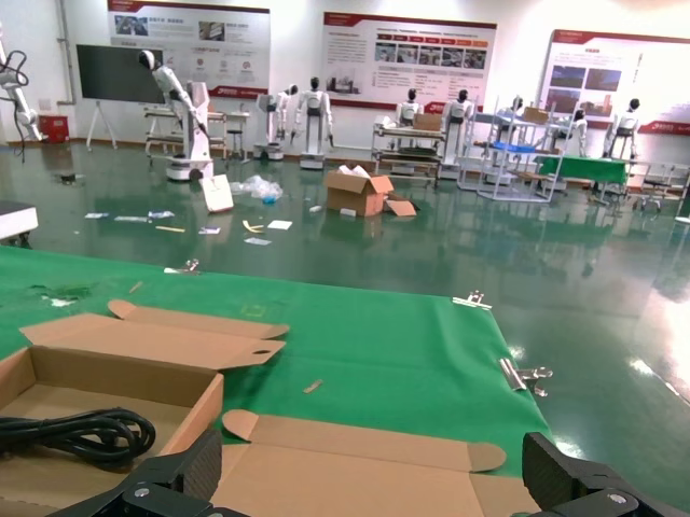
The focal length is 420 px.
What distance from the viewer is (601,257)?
3708 mm

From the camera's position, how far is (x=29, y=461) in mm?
407

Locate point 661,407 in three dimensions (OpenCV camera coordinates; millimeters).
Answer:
(1377, 642, 1831)

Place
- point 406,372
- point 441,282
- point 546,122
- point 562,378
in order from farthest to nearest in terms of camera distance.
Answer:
point 546,122, point 441,282, point 562,378, point 406,372

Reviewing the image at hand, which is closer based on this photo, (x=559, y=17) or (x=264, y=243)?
(x=264, y=243)

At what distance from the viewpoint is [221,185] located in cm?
416.6

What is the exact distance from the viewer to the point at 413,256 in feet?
11.361

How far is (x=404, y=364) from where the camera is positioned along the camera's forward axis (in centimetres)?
63.0

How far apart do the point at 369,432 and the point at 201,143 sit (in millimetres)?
5482

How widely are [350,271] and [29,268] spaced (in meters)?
2.358

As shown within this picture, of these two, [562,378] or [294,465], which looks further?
[562,378]

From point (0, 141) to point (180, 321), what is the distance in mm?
7453

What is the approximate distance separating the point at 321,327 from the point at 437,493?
35.4cm

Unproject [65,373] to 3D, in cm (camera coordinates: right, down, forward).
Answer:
(-34.4, 13.7, 51.0)

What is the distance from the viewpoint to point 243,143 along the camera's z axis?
6.381 meters

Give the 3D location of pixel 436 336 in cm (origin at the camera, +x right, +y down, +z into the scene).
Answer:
(15.1, 12.8, 72.1)

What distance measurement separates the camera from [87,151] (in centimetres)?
662.2

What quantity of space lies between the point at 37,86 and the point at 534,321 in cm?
742.0

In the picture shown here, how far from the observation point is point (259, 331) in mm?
679

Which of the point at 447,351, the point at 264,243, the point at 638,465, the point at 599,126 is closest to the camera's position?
the point at 447,351

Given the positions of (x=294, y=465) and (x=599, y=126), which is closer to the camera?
(x=294, y=465)

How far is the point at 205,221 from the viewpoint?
399.7 centimetres

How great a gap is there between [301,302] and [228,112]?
20.246 feet
